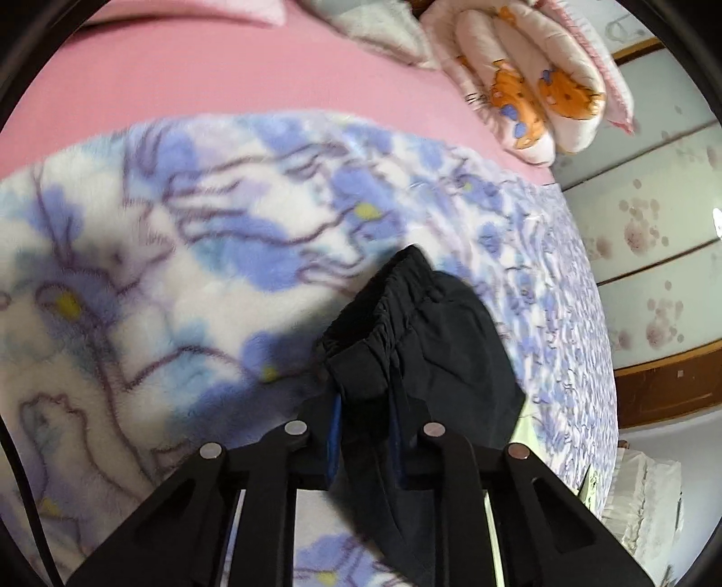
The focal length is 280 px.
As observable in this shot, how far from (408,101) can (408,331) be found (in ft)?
1.084

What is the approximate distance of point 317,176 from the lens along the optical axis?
147 millimetres

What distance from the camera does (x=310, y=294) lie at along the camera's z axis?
0.426 feet

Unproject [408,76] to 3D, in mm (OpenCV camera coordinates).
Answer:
(80, -379, 341)

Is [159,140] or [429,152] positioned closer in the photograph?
[159,140]

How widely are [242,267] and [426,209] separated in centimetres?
14.5

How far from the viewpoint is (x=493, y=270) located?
0.791 feet

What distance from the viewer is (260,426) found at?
103 mm

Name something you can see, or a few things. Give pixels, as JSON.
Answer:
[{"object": "plain pink sheet", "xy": [225, 76]}, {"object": "rolled quilt", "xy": [533, 90]}]

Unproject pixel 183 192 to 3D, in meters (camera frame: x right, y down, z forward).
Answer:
(-0.081, -0.052, 0.101)

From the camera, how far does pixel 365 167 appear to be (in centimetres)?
17.2

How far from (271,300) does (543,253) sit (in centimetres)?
43.8

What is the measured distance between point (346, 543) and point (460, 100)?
72.1 cm

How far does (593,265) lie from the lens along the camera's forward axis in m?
1.396

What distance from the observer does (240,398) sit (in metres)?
0.101

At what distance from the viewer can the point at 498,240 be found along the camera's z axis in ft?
0.860

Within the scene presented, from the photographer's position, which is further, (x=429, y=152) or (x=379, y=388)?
(x=429, y=152)

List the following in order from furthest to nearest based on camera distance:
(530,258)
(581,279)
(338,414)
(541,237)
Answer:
(581,279), (541,237), (530,258), (338,414)
